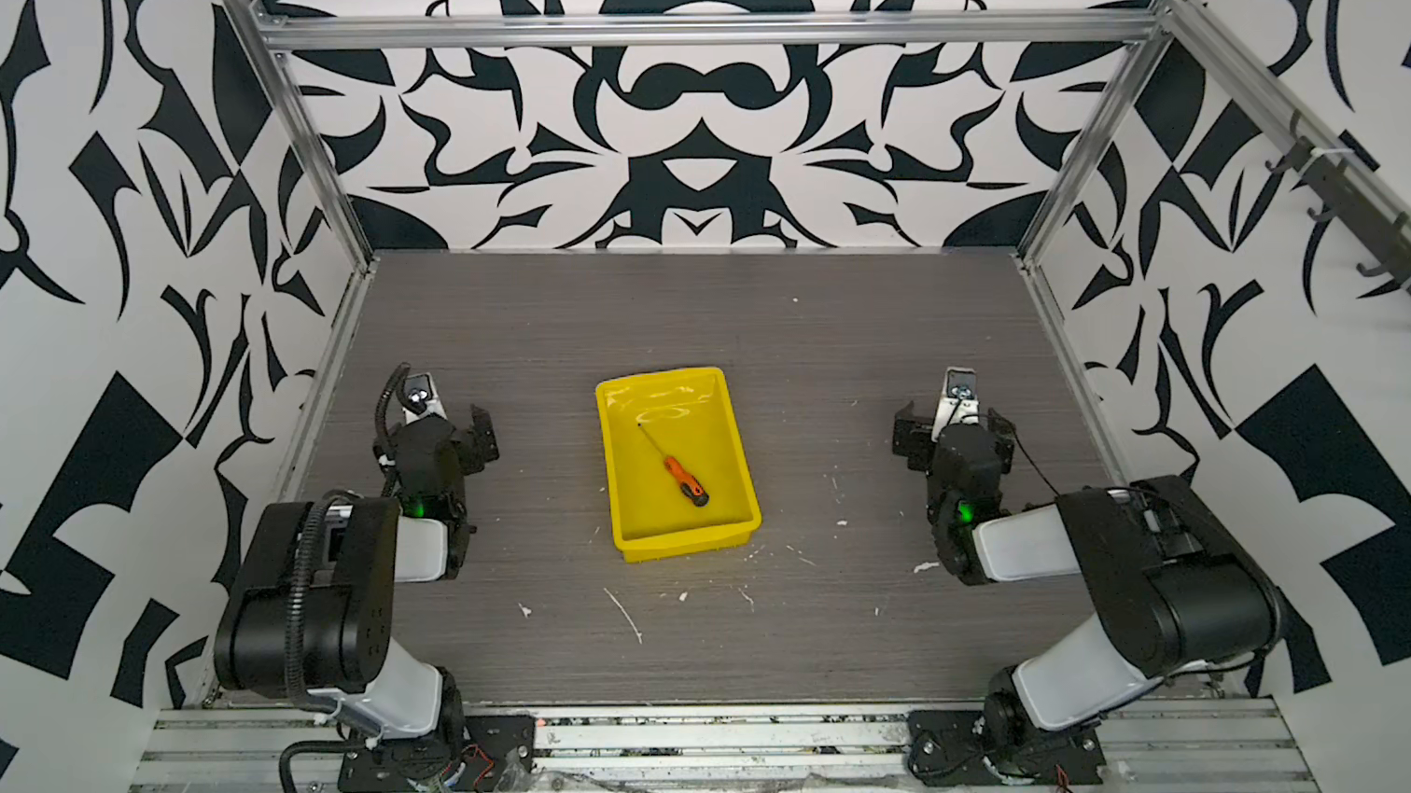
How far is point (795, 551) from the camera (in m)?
0.904
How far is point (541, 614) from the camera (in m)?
0.853
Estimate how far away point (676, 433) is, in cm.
99.9
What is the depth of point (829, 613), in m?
0.851
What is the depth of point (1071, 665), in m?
0.587
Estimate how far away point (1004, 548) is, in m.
0.661
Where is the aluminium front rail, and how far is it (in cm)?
(1242, 750), 76.6 cm
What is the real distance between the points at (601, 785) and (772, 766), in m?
0.180
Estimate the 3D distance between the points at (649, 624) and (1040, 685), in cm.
41.4
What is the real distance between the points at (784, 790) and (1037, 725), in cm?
26.1
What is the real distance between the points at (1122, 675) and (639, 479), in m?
0.581
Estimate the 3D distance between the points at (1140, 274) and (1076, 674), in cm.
64.6
